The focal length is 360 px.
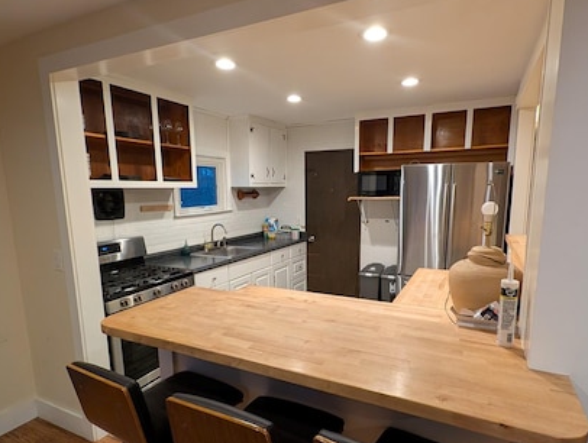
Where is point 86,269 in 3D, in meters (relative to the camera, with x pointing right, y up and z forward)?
(-1.19, -0.29, 2.11)

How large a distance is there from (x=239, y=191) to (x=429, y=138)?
7.24 feet

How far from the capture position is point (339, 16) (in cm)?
131

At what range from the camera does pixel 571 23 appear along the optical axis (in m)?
0.86

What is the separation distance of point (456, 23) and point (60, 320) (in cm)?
274

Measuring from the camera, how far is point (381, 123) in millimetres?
3800

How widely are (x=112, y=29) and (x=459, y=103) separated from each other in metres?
2.88

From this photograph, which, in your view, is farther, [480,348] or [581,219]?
[480,348]

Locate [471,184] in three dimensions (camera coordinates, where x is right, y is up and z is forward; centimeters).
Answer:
(155, 31, 305)

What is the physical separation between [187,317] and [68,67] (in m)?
1.41

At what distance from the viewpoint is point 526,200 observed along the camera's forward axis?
274 centimetres

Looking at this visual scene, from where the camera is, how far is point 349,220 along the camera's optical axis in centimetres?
440

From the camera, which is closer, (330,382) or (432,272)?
(330,382)

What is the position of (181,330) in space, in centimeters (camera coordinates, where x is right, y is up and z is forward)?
(-41, -41, 130)

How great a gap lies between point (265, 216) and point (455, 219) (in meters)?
2.51

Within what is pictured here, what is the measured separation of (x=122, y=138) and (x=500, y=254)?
2.58 metres

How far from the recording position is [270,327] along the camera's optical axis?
4.31 feet

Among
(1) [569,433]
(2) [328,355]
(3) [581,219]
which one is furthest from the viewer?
(2) [328,355]

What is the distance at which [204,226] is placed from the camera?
3.92 meters

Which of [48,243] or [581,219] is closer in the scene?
[581,219]

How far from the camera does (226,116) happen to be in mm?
3995

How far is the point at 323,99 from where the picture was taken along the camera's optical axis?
3280 millimetres

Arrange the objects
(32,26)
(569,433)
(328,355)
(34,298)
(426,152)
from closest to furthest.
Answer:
(569,433) < (328,355) < (32,26) < (34,298) < (426,152)
